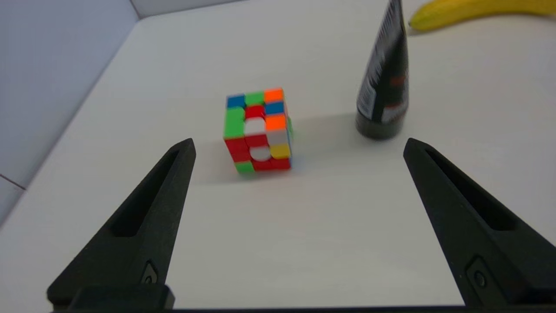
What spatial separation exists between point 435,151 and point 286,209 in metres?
0.164

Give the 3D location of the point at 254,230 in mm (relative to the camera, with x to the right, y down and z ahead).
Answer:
(-24, 61, 245)

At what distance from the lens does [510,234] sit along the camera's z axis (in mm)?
72

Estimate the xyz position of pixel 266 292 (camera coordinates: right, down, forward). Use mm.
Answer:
(-12, 101, 213)

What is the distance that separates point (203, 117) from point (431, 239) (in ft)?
0.904

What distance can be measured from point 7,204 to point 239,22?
409mm

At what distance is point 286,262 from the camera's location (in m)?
0.224

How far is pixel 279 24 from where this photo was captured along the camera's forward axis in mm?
460

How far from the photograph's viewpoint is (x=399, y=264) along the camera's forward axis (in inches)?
8.26

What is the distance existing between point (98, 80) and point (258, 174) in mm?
343

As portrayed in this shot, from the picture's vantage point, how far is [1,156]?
30.6 centimetres

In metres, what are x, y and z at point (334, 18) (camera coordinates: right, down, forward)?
(0.084, -0.225, 0.445)

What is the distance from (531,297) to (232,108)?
9.35 inches

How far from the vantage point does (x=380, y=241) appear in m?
0.223

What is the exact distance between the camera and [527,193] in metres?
0.227

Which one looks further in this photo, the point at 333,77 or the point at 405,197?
the point at 333,77

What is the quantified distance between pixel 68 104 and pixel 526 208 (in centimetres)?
53.5

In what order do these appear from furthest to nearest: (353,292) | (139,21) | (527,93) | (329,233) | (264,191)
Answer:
(139,21) > (527,93) > (264,191) > (329,233) > (353,292)

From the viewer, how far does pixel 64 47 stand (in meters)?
0.389

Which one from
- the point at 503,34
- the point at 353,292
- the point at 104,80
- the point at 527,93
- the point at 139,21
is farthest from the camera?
the point at 139,21

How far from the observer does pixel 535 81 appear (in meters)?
0.298

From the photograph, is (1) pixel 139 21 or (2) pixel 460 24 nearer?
(2) pixel 460 24
